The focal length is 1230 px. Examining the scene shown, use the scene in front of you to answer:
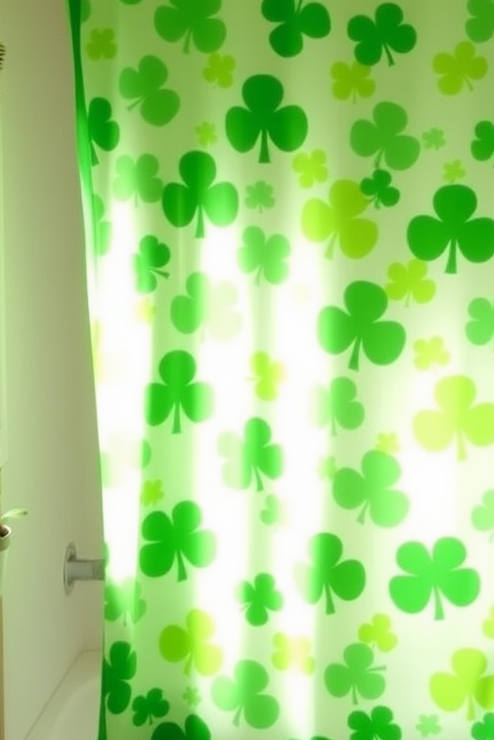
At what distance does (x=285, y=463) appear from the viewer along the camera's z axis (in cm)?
216

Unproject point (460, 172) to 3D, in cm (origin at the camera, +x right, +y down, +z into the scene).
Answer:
(36, -33, 205)

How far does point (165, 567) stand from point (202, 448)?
23cm

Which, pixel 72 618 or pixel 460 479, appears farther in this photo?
pixel 72 618

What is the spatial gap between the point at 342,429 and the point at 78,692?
96 cm

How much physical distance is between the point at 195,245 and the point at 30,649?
3.02ft

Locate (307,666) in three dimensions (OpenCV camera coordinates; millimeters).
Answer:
(109, 526, 2221)

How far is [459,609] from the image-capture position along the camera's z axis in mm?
2173

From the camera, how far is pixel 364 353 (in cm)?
211

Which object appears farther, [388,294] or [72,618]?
[72,618]

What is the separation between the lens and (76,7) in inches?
82.0

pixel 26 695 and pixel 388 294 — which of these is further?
pixel 26 695

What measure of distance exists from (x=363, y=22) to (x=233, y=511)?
0.88 metres

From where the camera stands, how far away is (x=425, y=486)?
214 centimetres

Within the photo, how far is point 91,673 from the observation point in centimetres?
279

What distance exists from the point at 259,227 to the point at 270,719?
89 centimetres

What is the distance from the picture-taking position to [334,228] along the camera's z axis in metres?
2.08

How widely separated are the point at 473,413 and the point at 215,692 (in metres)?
0.69

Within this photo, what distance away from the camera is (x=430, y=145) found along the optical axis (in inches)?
80.5

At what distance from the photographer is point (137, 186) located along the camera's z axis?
2108 mm

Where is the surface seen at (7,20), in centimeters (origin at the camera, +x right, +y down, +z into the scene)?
(-44, -64, 223)
